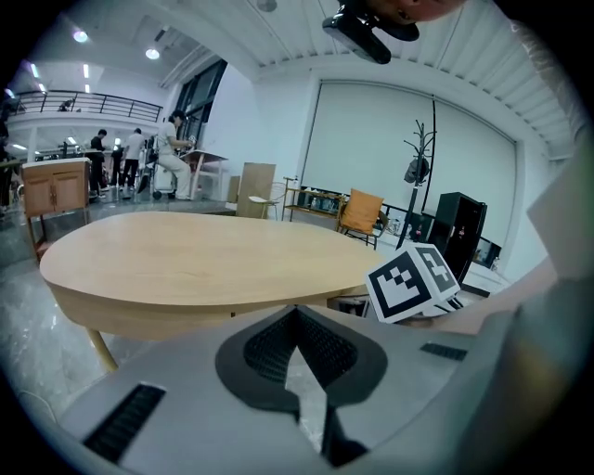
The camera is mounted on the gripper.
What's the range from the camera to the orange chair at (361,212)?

147.8 cm.

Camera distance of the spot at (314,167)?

195.4 cm.

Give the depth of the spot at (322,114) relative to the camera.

173.2 cm.

